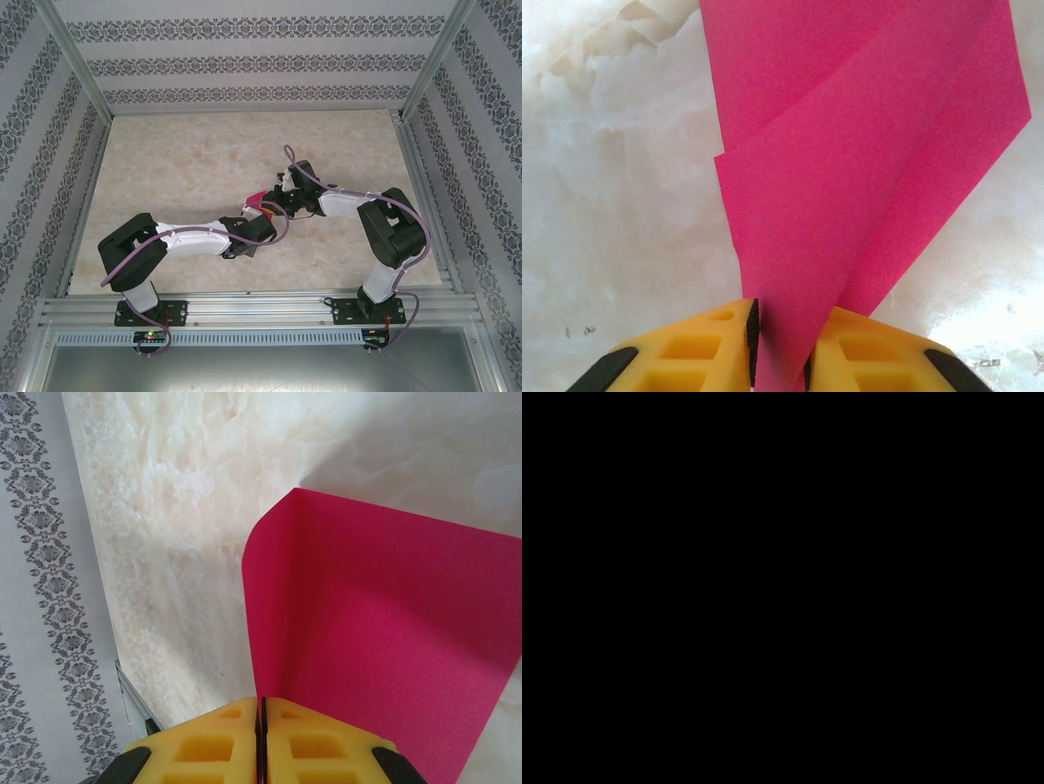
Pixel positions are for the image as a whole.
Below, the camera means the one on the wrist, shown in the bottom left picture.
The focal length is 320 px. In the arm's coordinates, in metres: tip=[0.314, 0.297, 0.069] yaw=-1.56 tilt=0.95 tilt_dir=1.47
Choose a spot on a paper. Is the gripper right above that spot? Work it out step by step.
Paper: at (383, 637)
Going straight down, the gripper lands at: (378, 654)
Error right in the picture ~ 0.001 m
Error up in the picture ~ 0.008 m
Picture right, in the arm's axes = (cos(yaw), sin(yaw)) = (cos(-1.56), sin(-1.56)) = (0.011, -1.000)
Picture up, in the arm's axes = (-sin(yaw), cos(yaw)) = (1.000, 0.011)
Move = error right * picture right + error up * picture up = 0.001 * (0.011, -1.000) + 0.008 * (1.000, 0.011) = (0.008, -0.001) m
Goal = tip + move = (0.314, 0.297) + (0.008, -0.001) = (0.322, 0.296) m
Length of the move = sqrt(0.008**2 + (-0.001)**2) = 0.008 m
Lined up (within 0.02 m)? 0.008 < 0.02, so yes
